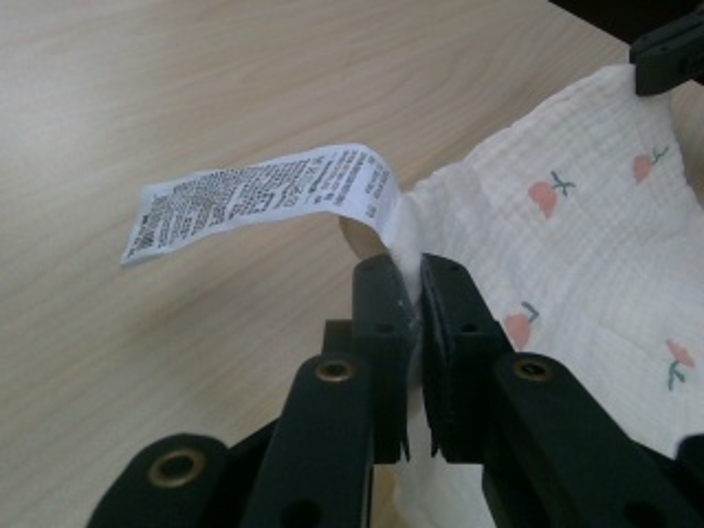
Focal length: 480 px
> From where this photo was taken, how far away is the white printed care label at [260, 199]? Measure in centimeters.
13 cm
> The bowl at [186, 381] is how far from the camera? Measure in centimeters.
Bowl not visible
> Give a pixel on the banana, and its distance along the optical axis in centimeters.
No banana in this image
